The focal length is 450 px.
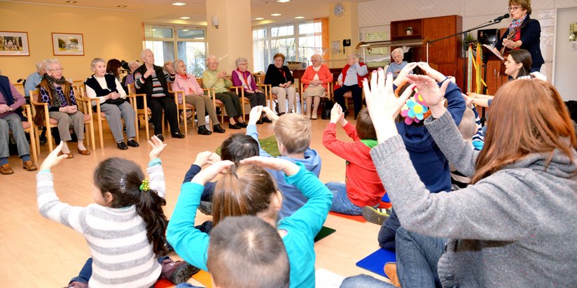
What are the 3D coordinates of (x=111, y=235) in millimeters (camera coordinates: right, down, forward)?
(-711, 370, 1813)

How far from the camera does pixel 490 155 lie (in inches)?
43.8

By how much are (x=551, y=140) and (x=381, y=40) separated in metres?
10.2

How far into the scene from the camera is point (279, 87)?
825cm

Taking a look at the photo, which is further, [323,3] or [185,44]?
[185,44]

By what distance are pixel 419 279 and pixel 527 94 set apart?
2.95 feet

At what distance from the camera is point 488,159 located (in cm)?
112

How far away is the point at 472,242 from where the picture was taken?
1155 mm

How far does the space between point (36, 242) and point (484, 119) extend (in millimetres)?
4163

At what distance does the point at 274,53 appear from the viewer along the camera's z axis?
16.0 metres

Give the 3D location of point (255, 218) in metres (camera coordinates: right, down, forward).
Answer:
(-0.07, 0.16, 0.98)

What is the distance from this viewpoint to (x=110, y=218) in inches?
71.5

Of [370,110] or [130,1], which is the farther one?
[130,1]

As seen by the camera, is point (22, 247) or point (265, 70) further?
point (265, 70)

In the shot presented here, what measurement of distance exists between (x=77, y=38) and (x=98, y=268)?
10085 mm

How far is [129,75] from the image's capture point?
6.94 meters

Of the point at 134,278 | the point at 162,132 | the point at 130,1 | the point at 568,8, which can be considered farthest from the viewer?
the point at 130,1

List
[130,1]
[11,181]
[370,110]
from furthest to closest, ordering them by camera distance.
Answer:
1. [130,1]
2. [11,181]
3. [370,110]

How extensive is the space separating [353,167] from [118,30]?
10.2 m

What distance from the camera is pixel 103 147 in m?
5.72

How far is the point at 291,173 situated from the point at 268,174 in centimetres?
19

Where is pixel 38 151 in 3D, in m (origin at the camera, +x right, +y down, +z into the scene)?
(-2.98, 0.09, 5.36)

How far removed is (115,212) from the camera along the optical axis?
6.00 ft
